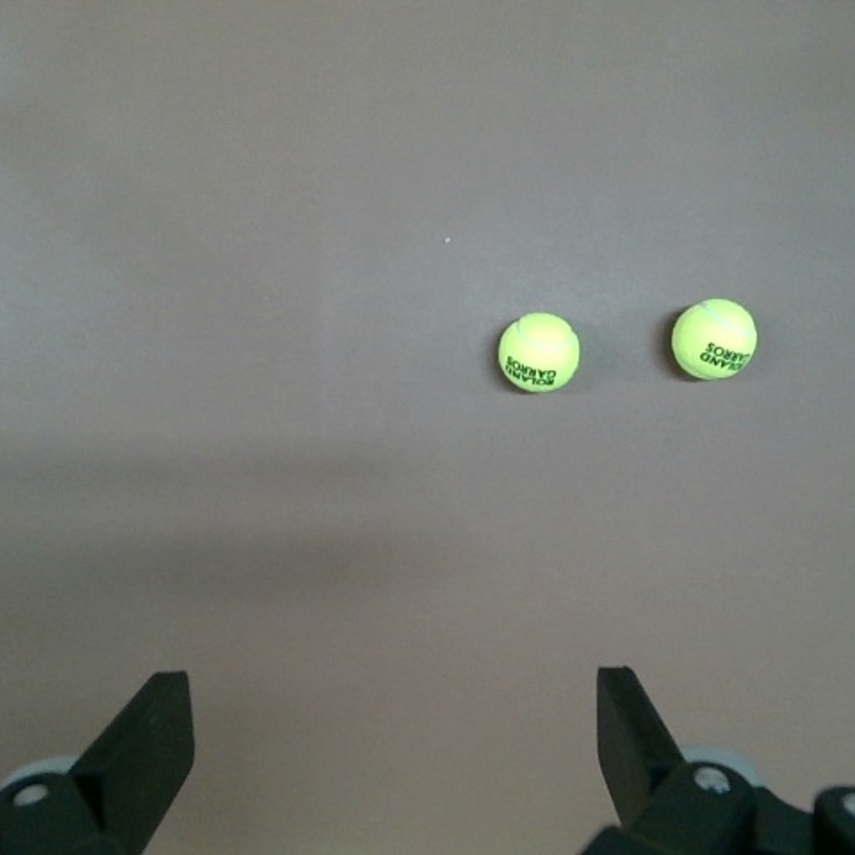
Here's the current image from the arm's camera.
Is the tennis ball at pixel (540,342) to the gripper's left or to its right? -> Right
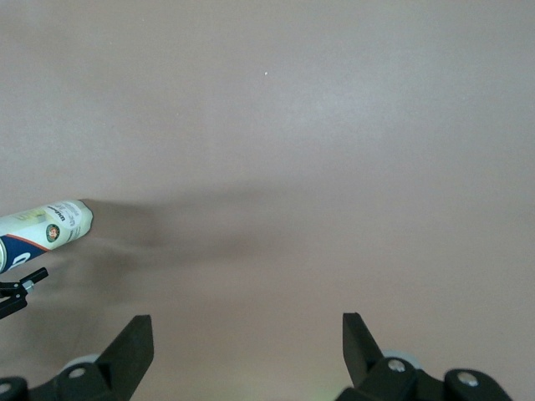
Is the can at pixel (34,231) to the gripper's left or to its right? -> Left
